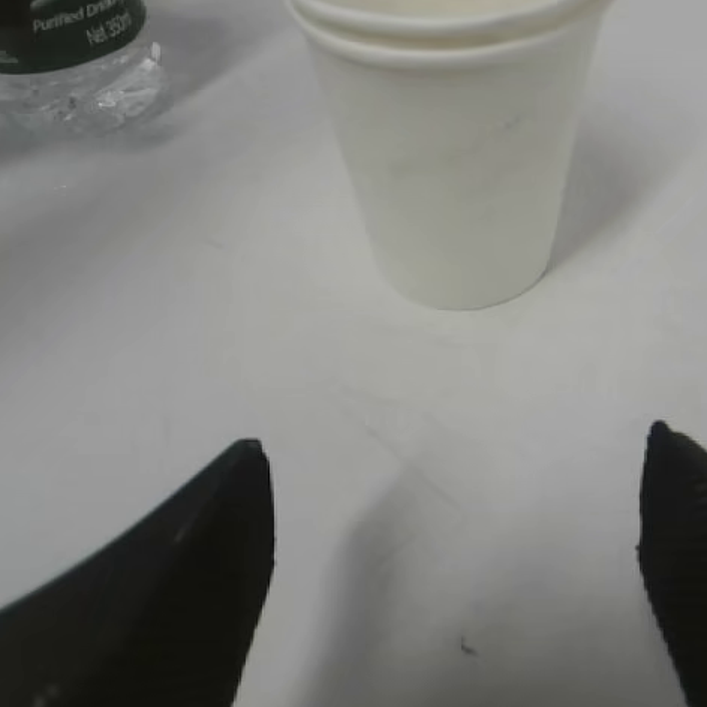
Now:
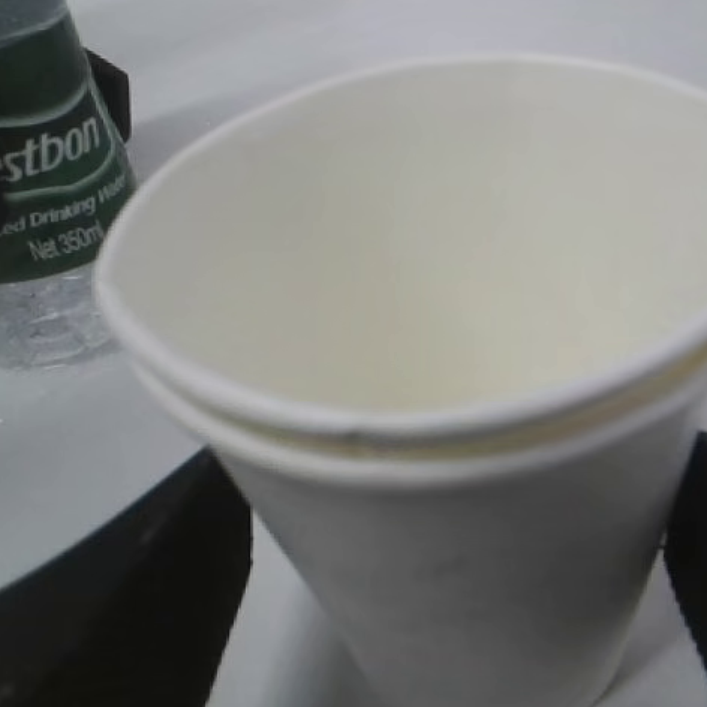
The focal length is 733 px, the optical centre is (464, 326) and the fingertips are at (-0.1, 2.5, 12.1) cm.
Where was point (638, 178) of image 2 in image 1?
out of view
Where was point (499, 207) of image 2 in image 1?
out of view
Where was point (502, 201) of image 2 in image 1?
out of view
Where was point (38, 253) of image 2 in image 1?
[92, 39]
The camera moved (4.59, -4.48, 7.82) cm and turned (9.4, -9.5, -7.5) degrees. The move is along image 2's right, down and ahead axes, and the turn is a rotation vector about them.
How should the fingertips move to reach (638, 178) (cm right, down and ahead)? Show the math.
Match in image 1: out of view, so can't triangulate
Estimated depth: about 10.7 cm
Right of the camera = (x - centre x) * depth / focal length = (638 - 464) * 10.7 / 733 = 2.5 cm
Down from the camera = (y - centre y) * depth / focal length = (178 - 326) * 10.7 / 733 = -2.2 cm
Offset = (right, down, depth) - fingertips = (2.5, -2.2, 10.7) - (-0.1, 2.5, 12.1) = (2.6, -4.7, -1.4) cm
Between the fingers? no
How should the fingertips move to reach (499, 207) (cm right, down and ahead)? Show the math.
Match in image 1: out of view, so can't triangulate
Estimated depth: about 12.0 cm
Right of the camera = (x - centre x) * depth / focal length = (499 - 464) * 12.0 / 733 = 0.6 cm
Down from the camera = (y - centre y) * depth / focal length = (207 - 326) * 12.0 / 733 = -1.9 cm
Offset = (right, down, depth) - fingertips = (0.6, -1.9, 12.0) - (-0.1, 2.5, 12.1) = (0.7, -4.4, -0.1) cm
Between the fingers? no
